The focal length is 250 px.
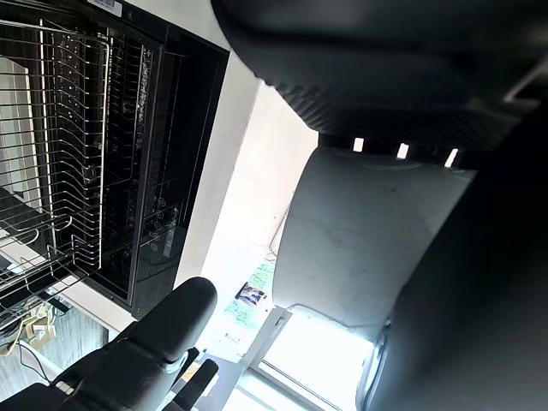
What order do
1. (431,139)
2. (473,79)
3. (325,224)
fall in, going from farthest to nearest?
(325,224) > (431,139) > (473,79)

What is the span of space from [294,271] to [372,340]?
35 mm

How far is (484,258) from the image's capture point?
48mm

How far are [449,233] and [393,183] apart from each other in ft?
0.07

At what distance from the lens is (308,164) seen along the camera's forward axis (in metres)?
0.09

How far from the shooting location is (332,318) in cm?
9.1

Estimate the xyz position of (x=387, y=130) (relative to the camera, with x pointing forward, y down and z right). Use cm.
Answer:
(6.2, -2.1, 2.5)

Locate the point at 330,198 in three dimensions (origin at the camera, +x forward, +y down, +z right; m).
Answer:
(0.083, -0.007, 0.015)

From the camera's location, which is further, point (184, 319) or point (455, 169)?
point (184, 319)

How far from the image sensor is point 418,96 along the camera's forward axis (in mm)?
48

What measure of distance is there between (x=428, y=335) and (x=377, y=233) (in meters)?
0.03

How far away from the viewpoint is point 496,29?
1.31 inches

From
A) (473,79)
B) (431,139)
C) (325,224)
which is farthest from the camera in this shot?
(325,224)

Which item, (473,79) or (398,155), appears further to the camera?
(398,155)

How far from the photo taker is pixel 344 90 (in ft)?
0.17

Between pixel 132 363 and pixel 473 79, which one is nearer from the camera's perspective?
pixel 473 79

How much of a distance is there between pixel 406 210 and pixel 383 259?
17 mm

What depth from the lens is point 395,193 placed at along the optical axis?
0.249 feet

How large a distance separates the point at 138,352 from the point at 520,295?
0.11 metres

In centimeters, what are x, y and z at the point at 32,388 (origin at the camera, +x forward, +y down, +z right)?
(8.8, 6.1, -9.0)

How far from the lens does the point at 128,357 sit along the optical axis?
8.7cm

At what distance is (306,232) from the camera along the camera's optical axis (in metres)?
0.09

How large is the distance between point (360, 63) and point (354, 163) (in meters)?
0.04
